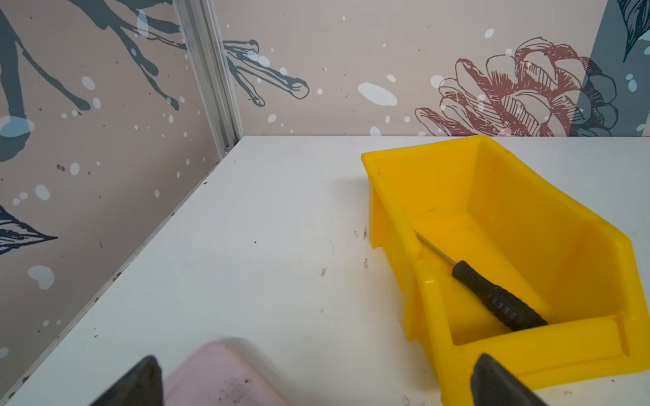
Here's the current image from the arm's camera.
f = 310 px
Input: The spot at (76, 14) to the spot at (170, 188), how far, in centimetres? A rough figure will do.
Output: 22 cm.
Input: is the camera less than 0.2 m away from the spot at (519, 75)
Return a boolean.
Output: False
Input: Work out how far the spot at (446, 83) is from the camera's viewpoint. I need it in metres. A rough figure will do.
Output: 0.47 m.
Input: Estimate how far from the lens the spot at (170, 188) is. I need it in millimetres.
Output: 456 mm.
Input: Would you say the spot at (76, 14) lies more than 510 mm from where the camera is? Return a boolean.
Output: False
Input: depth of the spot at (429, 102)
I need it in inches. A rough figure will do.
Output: 19 in.
